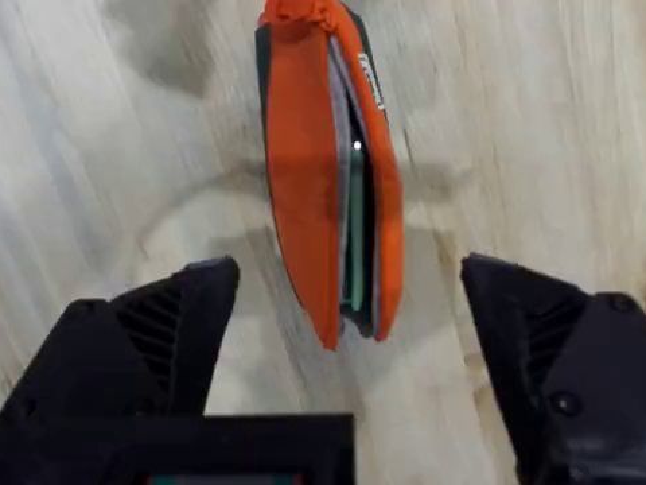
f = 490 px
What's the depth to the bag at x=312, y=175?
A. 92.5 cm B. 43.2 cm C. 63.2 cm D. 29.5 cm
D
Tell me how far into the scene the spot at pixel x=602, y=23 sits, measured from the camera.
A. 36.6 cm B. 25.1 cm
A
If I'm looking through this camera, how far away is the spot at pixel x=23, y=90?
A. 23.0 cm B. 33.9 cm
B
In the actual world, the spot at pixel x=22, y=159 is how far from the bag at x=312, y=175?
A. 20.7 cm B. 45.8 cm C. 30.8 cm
A
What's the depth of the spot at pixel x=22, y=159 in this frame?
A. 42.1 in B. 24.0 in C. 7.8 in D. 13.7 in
D
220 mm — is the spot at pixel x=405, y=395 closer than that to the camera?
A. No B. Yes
A
